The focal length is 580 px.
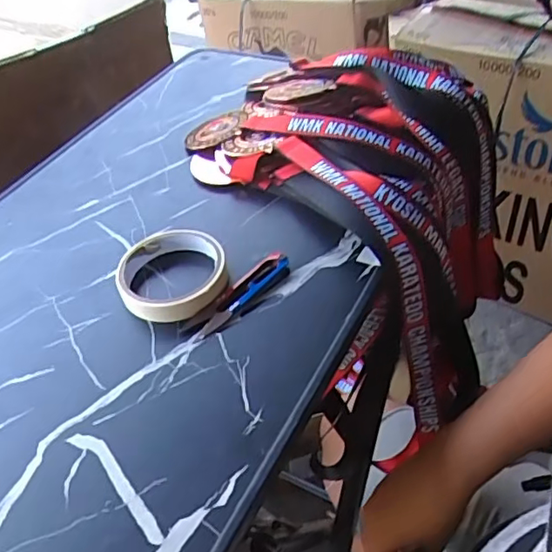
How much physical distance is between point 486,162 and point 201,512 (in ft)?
1.442

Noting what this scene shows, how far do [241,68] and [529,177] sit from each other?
0.650 meters

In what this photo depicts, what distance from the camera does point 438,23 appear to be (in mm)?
1100

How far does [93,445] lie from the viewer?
14.96 inches

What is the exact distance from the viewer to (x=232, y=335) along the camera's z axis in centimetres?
43.2

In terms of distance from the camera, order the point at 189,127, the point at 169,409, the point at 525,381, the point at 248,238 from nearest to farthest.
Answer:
the point at 169,409 < the point at 525,381 < the point at 248,238 < the point at 189,127

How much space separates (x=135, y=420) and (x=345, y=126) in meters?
0.322

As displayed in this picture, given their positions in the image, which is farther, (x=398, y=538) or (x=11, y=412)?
(x=398, y=538)

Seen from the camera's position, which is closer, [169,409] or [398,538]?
[169,409]

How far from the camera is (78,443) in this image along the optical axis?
0.382 metres

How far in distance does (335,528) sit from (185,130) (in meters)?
0.468

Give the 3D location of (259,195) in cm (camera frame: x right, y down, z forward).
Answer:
(-1.5, -7.6, 54.8)

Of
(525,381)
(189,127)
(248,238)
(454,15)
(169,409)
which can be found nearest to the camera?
(169,409)

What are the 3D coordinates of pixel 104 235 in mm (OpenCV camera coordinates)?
(-157, -37, 535)

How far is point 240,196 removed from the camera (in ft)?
1.828

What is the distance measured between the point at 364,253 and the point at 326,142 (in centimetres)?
12.3

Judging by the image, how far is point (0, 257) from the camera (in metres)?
0.527

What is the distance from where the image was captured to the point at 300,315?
447mm

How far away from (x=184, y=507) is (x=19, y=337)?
20.3 cm

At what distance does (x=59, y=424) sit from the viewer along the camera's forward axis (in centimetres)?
39.5

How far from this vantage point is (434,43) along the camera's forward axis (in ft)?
3.510

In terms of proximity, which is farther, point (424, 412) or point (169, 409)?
point (424, 412)

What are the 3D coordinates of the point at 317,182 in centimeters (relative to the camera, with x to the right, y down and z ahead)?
(3.6, -8.2, 51.3)
